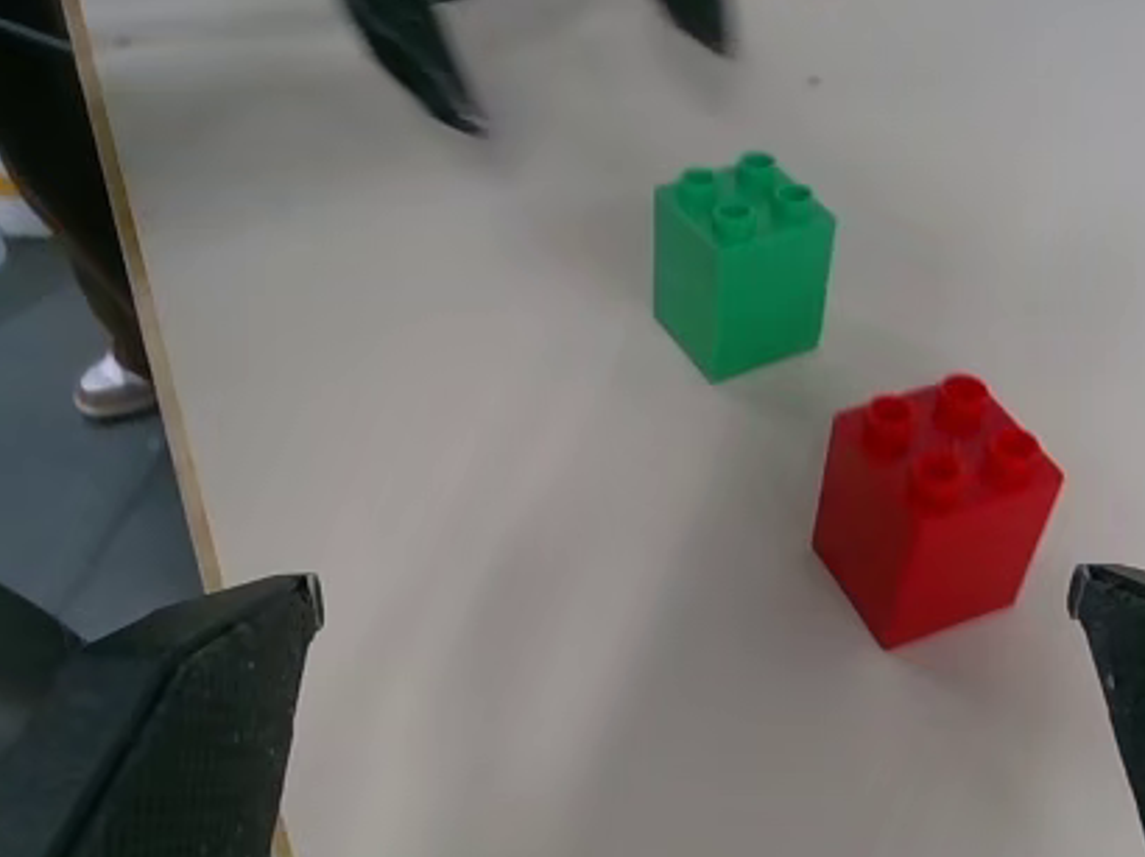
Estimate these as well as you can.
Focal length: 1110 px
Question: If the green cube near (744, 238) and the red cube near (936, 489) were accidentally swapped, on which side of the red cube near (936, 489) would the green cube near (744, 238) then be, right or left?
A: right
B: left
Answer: A

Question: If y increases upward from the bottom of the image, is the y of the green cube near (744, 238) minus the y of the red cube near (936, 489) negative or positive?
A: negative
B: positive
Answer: B

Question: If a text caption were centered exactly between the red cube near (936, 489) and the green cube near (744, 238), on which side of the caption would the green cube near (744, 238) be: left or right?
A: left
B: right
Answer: A

